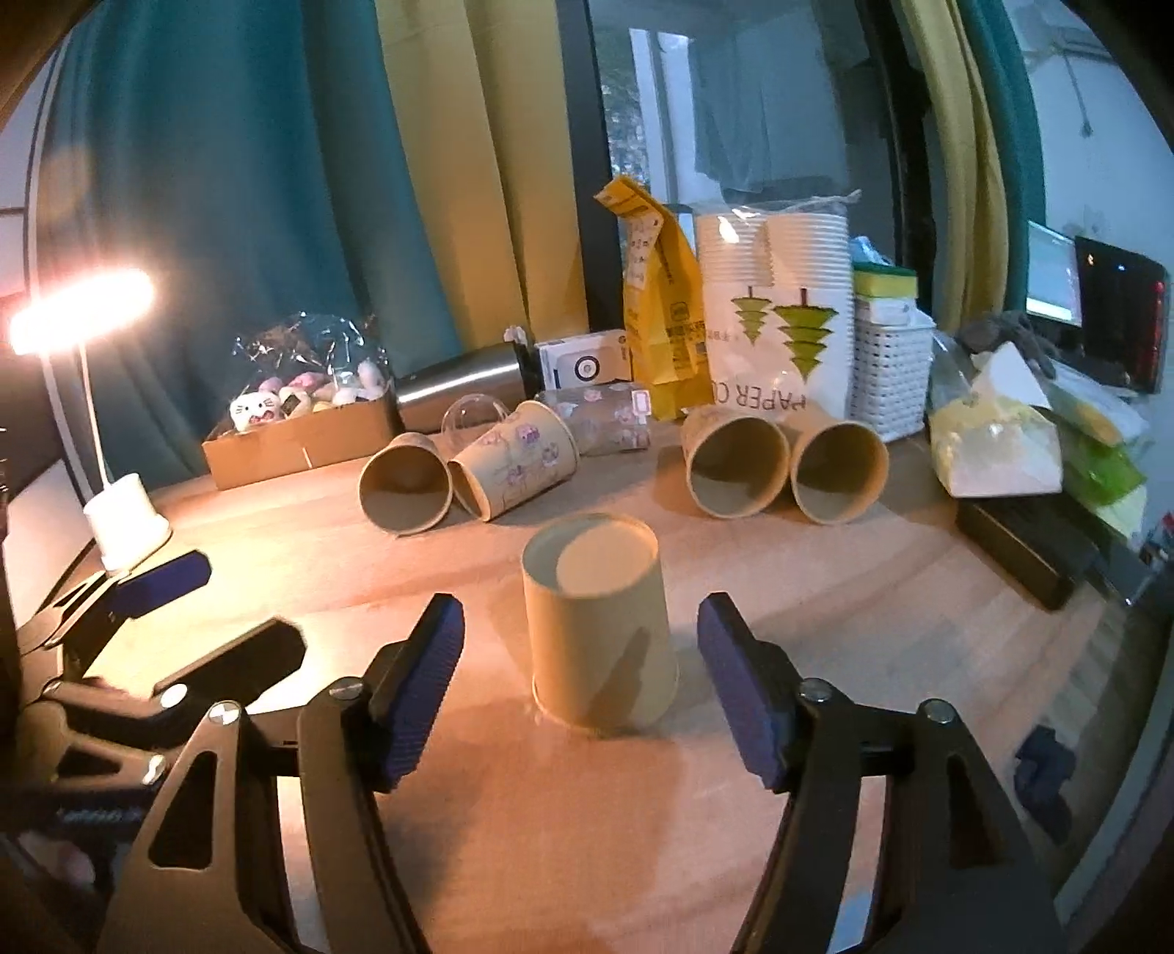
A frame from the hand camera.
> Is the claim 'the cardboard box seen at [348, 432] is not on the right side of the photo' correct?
yes
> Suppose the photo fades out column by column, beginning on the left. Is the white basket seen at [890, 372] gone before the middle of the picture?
no
